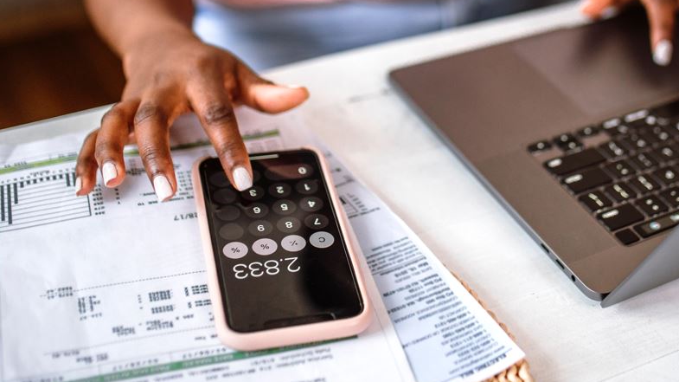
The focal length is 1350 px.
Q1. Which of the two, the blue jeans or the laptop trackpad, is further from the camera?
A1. blue jeans

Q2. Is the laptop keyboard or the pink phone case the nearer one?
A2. pink phone case

